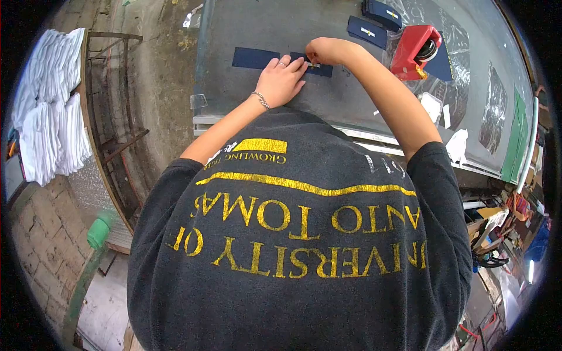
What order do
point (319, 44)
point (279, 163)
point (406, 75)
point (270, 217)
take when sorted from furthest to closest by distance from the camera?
1. point (406, 75)
2. point (319, 44)
3. point (279, 163)
4. point (270, 217)

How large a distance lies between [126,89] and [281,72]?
4.116 feet

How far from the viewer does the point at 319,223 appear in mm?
153

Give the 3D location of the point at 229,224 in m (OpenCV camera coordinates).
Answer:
(-0.045, 0.043, 0.143)

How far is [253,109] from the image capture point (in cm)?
31.9

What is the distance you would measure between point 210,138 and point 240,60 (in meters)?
0.23

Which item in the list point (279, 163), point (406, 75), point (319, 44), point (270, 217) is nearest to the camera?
point (270, 217)

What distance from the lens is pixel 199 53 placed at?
0.34 metres

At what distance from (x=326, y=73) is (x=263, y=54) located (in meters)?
0.16

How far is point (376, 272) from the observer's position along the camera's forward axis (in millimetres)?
121

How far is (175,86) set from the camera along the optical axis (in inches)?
39.90

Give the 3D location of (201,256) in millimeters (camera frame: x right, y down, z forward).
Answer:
(-66, 69, 125)

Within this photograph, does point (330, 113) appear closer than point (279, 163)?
No

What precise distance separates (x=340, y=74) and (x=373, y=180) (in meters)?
0.35

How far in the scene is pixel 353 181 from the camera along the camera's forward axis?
17.1 cm

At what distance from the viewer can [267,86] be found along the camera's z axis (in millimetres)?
335

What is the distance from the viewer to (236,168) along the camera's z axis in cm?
17.4

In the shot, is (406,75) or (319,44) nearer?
(319,44)

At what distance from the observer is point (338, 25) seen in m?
0.32

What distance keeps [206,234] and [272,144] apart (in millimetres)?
112

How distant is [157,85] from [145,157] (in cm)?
64.0

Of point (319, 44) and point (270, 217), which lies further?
point (319, 44)

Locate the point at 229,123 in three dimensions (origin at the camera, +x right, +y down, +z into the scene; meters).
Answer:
(-0.095, -0.089, 0.310)
